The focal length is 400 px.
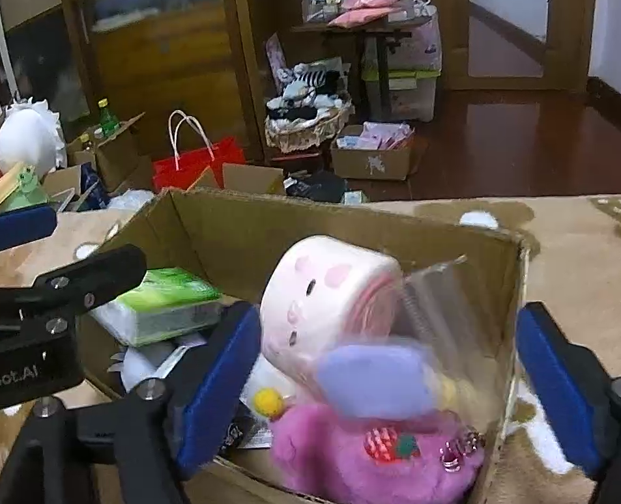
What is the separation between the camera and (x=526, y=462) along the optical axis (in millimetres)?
185

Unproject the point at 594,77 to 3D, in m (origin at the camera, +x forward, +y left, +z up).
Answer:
(1.507, -1.404, 0.862)

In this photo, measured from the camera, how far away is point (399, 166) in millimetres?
1164

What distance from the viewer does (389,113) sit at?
1.26 m

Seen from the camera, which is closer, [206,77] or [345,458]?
[345,458]

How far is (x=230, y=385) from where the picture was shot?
0.326ft

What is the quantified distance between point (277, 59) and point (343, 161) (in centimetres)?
48.0

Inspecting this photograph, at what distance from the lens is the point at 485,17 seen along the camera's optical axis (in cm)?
149.3

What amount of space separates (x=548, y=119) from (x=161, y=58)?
1607 millimetres

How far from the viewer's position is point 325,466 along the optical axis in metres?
0.15

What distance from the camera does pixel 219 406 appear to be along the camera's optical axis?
0.302ft

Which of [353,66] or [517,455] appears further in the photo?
[353,66]

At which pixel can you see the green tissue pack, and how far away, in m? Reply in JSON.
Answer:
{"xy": [166, 300], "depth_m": 0.209}

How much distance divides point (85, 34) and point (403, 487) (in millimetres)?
1686

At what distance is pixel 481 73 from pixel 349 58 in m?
0.76

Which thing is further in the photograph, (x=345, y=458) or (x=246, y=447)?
(x=246, y=447)

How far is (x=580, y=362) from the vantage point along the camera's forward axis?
0.247ft

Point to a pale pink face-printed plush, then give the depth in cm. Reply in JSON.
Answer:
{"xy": [324, 302], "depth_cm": 18.2}

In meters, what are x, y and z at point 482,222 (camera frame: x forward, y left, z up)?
(0.338, -0.154, 0.025)

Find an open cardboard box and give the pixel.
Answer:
(511, 282)
